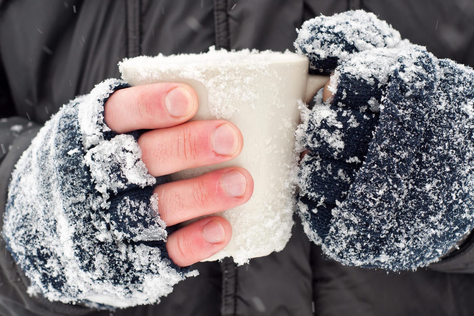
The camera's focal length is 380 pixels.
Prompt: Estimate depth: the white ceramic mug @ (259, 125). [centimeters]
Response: ~17.7 centimeters

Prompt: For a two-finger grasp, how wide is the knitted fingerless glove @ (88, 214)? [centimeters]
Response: ~10.7 centimeters

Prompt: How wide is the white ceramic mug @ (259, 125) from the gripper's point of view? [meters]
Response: ~0.087 meters

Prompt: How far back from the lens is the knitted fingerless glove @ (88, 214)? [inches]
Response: ~7.6 inches

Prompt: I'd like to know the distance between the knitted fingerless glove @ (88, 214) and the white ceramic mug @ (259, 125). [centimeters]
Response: ~9.8 centimeters

